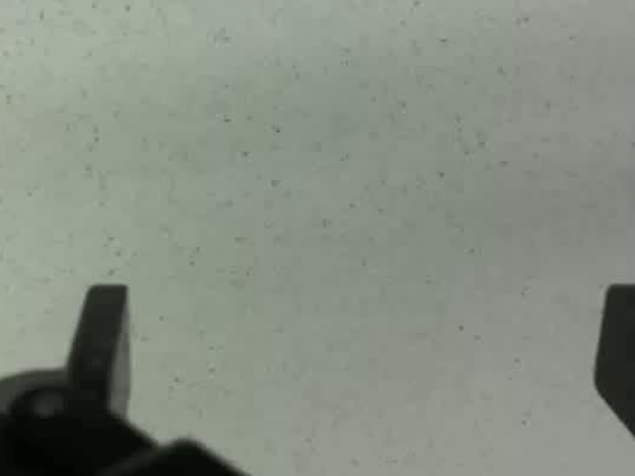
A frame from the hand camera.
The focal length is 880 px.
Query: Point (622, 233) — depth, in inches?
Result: In this image, the depth of point (622, 233) is roughly 17.1 in.
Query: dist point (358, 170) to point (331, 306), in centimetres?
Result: The segment joining point (358, 170) and point (331, 306) has a length of 7.0 cm.
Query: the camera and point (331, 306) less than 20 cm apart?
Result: No
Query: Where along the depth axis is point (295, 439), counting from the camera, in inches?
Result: Along the camera's viewing axis, point (295, 439) is 18.0 in out.
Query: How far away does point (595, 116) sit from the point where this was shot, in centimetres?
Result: In camera coordinates, point (595, 116) has a depth of 40.5 cm.
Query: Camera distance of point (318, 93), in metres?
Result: The z-distance from the camera to point (318, 93) is 0.378 m.
